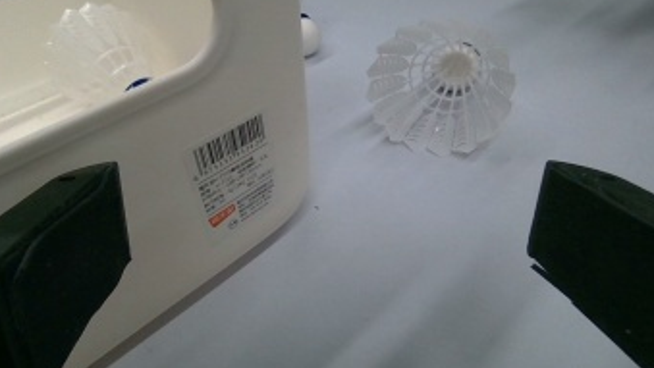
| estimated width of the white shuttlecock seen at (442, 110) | 6.4 centimetres |
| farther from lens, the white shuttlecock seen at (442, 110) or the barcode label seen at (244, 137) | The white shuttlecock |
